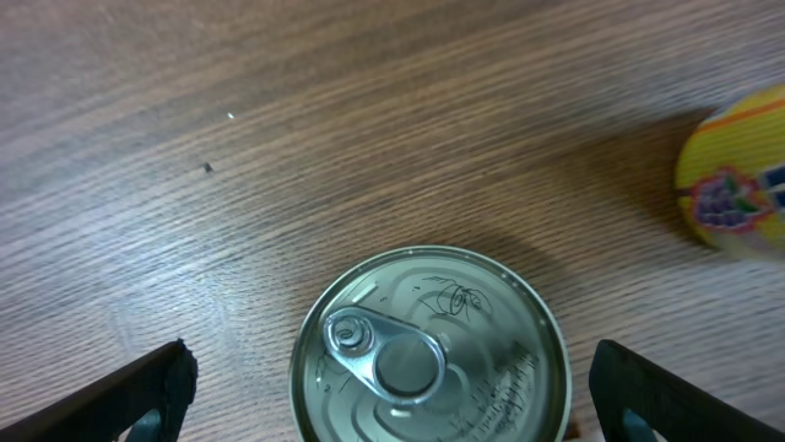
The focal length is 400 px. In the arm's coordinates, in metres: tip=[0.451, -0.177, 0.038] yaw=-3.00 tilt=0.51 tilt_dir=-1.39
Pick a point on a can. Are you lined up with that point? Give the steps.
Can: pixel (432, 362)
Spot straight below the gripper: (390, 347)
Offset right in the image ≈ 0.011 m
Offset up in the image ≈ -0.005 m
Image right, in the arm's axes = (cos(yaw), sin(yaw)) = (cos(-3.00), sin(-3.00)) = (-0.990, -0.141)
Image up, in the arm's axes = (-sin(yaw), cos(yaw)) = (0.141, -0.990)
Move = offset right × image right + offset up × image up = 0.011 × (-0.990, -0.141) + (-0.005) × (0.141, -0.990) = (-0.012, 0.003) m
New position = tip + move = (0.451, -0.177) + (-0.012, 0.003) = (0.439, -0.174) m
Distance to move = √((-0.012)² + 0.003²) = 0.012 m
Lined up (within 0.02 m)? 0.012 < 0.02, so yes
